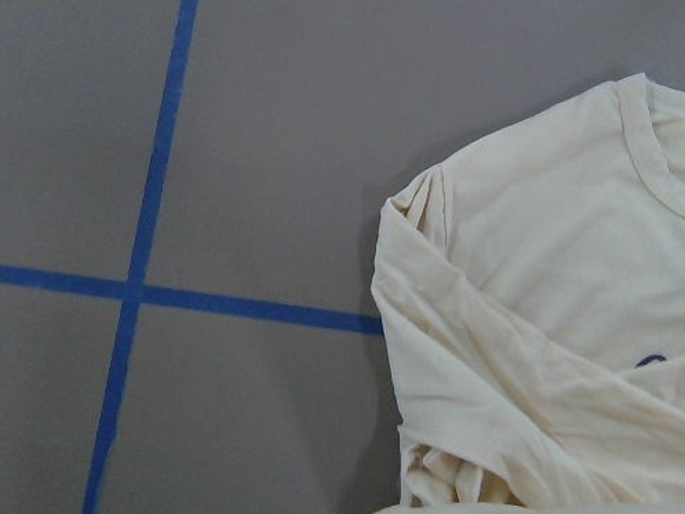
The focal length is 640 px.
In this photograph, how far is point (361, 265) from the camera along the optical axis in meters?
0.361

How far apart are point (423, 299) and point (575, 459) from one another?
0.383 feet

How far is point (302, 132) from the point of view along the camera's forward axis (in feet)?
1.202

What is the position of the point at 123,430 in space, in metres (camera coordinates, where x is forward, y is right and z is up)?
(0.344, -0.115, -0.091)

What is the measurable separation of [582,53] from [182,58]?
23.8 cm

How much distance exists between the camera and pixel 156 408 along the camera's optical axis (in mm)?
346

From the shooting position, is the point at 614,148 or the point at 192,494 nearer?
the point at 192,494

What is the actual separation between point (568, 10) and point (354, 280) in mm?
211

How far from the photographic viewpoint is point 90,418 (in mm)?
344

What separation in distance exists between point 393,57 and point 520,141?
8.9cm

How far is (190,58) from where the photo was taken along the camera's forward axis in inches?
14.47

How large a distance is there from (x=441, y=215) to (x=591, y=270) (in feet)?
0.306

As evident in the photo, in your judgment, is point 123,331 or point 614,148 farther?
point 614,148

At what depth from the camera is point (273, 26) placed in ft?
1.221

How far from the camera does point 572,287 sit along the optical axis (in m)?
0.364

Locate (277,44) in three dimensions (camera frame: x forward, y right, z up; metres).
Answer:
(0.371, -0.038, 0.124)

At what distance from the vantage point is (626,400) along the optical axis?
35.7 centimetres

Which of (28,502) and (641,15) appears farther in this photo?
(641,15)

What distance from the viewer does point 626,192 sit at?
1.219 feet

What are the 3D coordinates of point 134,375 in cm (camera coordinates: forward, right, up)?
(34.7, -11.1, -6.3)

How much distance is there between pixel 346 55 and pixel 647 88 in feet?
0.596
